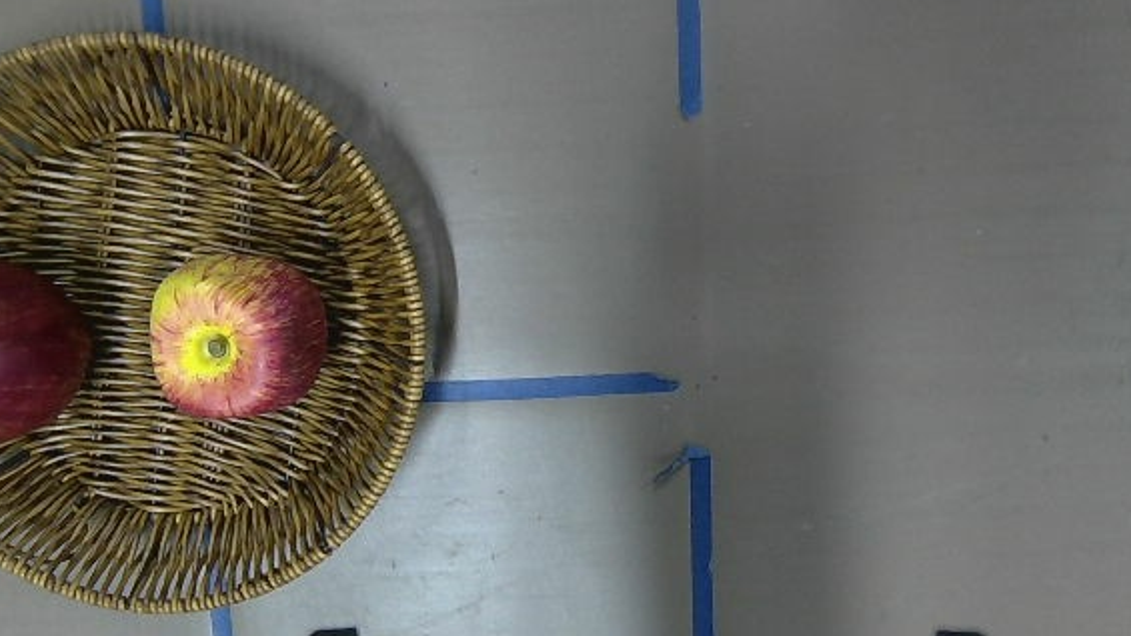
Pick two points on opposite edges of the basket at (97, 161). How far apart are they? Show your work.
Actual size: about 24.7 cm
Opposite edges: (165, 39), (165, 611)
Size in pixels = 611 - 39 = 572 px
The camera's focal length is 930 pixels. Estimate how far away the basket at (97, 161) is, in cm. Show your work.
Distance from the camera = focal length * actual size / size in pixels = 930 * 24.7 / 572 = 40.2 cm
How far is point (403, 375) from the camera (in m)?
0.403
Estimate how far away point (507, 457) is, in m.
0.443
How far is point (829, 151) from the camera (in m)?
0.416
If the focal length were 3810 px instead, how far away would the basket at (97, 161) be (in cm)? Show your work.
Distance from the camera = focal length * actual size / size in pixels = 3810 * 24.7 / 572 = 164.5 cm
